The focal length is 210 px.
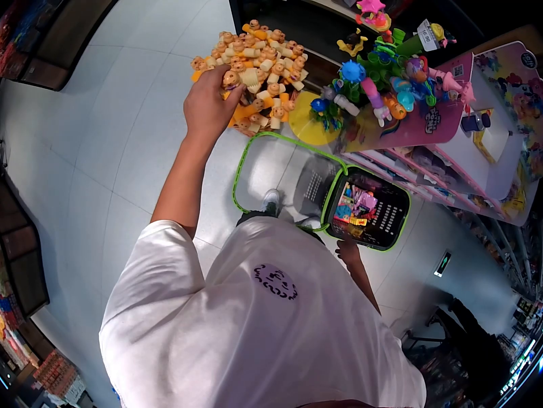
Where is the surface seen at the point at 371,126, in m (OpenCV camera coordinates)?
(0.472, -0.361, 0.856)

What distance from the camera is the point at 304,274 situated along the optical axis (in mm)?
330

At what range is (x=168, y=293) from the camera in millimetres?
196

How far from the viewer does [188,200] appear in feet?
1.12

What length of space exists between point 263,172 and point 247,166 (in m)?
0.11

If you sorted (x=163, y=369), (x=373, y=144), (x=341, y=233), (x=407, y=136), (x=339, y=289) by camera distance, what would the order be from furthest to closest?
(x=341, y=233) → (x=373, y=144) → (x=407, y=136) → (x=339, y=289) → (x=163, y=369)

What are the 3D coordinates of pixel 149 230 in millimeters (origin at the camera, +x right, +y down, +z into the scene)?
(-206, 46, 310)

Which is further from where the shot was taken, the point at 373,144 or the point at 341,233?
the point at 341,233

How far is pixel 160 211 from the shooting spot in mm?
334

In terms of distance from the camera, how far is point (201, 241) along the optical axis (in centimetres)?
135.9

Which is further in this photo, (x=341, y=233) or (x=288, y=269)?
(x=341, y=233)

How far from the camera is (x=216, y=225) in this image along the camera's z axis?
4.427 ft

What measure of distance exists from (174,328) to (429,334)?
8.593 feet

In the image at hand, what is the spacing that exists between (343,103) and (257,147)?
0.74 meters

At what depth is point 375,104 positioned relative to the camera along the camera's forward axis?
511 mm

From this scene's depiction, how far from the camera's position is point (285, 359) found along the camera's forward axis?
166mm

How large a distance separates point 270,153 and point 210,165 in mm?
419

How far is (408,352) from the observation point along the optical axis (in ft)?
4.94

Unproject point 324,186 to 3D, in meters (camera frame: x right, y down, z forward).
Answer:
(0.353, -0.113, 1.357)

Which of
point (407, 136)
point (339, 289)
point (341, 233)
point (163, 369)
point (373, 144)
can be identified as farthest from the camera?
point (341, 233)

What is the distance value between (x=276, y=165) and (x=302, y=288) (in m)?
1.11

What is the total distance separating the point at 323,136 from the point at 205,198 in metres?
0.88
